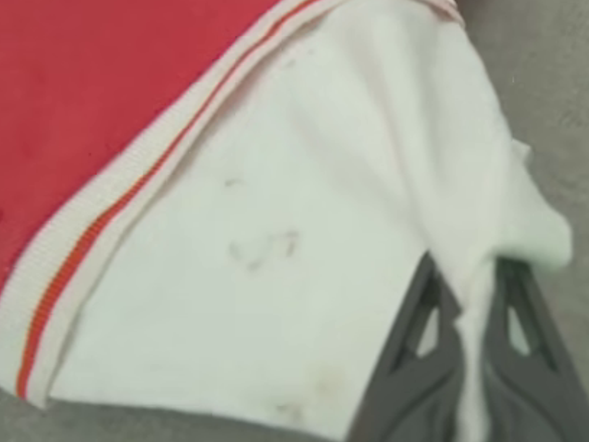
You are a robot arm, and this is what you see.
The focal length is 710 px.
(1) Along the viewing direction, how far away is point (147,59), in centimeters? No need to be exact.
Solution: Depth: 21 cm.
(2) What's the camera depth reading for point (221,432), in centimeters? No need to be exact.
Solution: Around 19 cm.
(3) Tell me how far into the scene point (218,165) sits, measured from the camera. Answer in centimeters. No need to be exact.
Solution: 17 cm, roughly.
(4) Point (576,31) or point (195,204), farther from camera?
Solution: Probably point (576,31).
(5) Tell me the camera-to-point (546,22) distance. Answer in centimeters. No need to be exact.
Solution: The depth is 27 cm.
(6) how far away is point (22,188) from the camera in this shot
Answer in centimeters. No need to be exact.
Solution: Its depth is about 20 cm.
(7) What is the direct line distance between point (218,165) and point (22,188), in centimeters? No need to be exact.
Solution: Somewhere around 6 cm.
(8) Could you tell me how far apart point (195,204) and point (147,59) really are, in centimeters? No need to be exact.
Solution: ~6 cm
